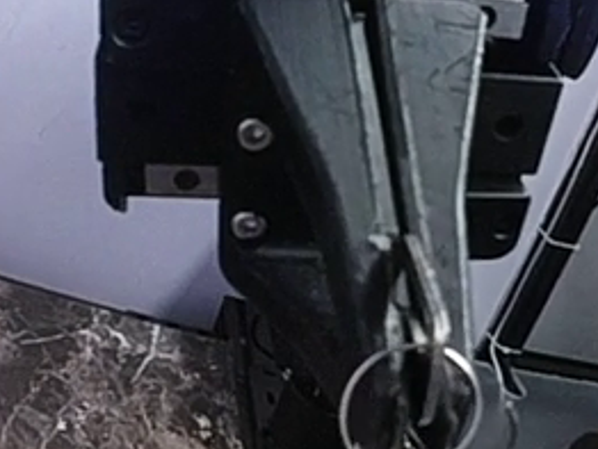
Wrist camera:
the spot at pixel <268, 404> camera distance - 59.8 cm
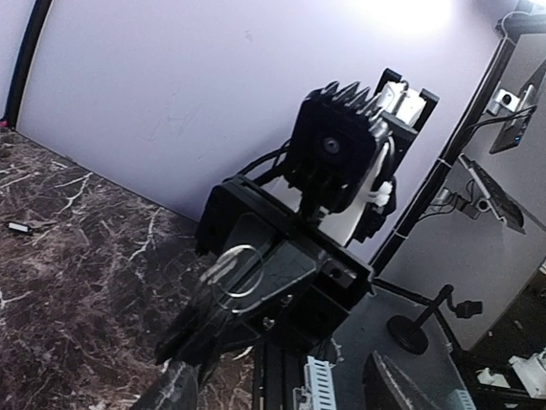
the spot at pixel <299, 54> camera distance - 61.6 cm
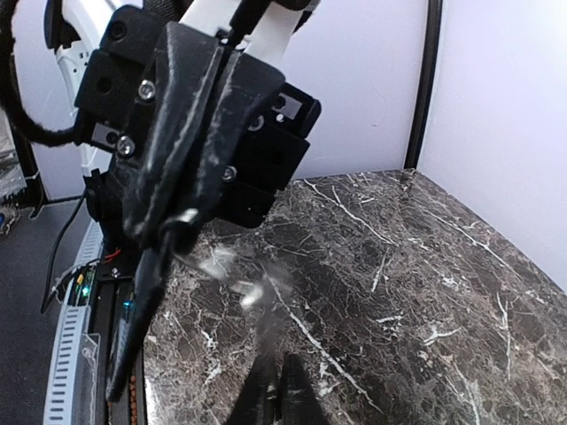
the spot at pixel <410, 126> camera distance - 80.7 cm
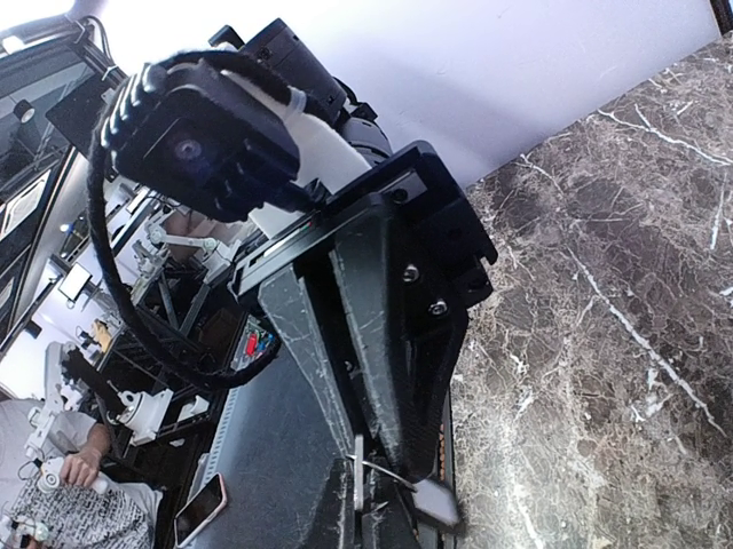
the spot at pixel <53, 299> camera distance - 281.0 cm
